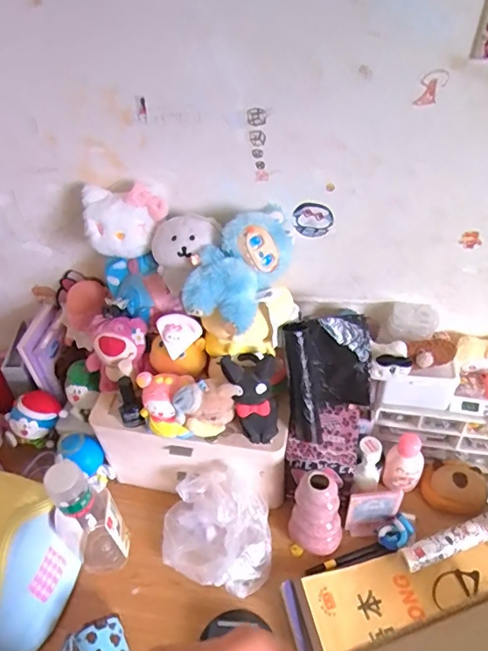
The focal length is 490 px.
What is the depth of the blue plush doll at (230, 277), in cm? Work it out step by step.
Edge pixels: (271, 205), (201, 317)
Physical size ≈ 15.0 cm
Apparent size = sqrt((271 - 201)^2 + (317 - 205)^2) = 132 px
Distance = focal length * physical size / apparent size = 490 * 15.0 / 132 = 55.7 cm
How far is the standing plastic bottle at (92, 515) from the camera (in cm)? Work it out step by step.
Edge pixels: (57, 461), (111, 569)
Physical size ≈ 14.9 cm
Apparent size = sqrt((111 - 57)^2 + (569 - 461)^2) = 121 px
Distance = focal length * physical size / apparent size = 490 * 14.9 / 121 = 60.3 cm
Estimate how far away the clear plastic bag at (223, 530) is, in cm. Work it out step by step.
Edge pixels: (216, 461), (216, 587)
Physical size ≈ 16.2 cm
Apparent size = 587 - 461 = 126 px
Distance = focal length * physical size / apparent size = 490 * 16.2 / 126 = 63.0 cm
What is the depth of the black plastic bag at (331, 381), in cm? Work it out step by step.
Edge pixels: (319, 317), (319, 444)
Physical size ≈ 15.5 cm
Apparent size = 444 - 317 = 127 px
Distance = focal length * physical size / apparent size = 490 * 15.5 / 127 = 59.8 cm
